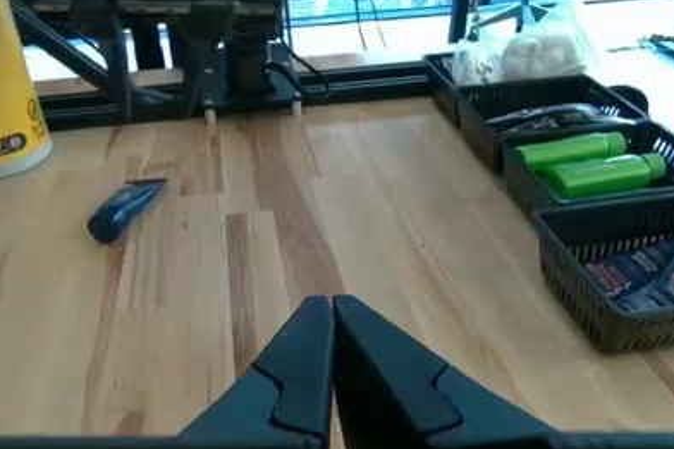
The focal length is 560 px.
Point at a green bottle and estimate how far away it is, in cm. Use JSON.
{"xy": [619, 174], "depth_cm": 46.0}
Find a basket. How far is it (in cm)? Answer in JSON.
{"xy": [592, 229], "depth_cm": 42.1}
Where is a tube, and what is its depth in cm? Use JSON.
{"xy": [110, 219], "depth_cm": 47.7}
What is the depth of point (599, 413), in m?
0.33
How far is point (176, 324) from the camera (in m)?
0.41
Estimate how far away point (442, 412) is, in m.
0.06
